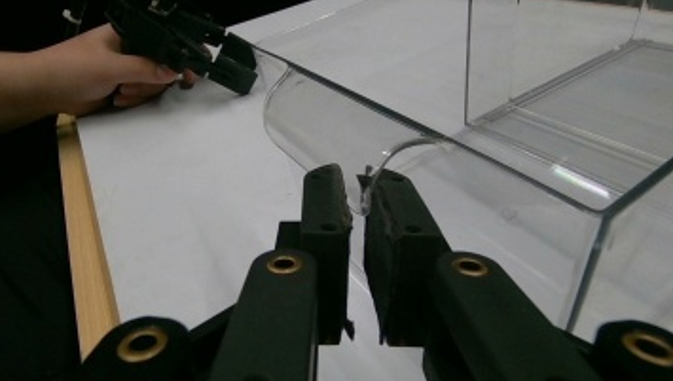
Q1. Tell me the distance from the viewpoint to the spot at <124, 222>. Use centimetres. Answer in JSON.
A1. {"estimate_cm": 25}

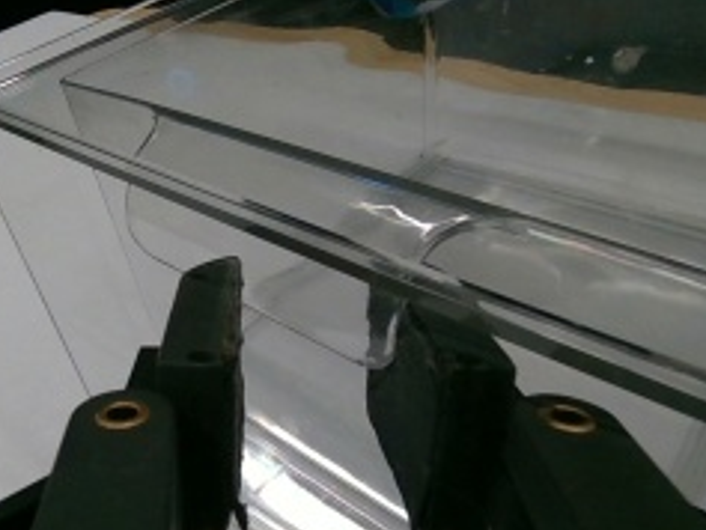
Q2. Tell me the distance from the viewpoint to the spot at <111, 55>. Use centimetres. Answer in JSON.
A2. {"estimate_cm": 15}

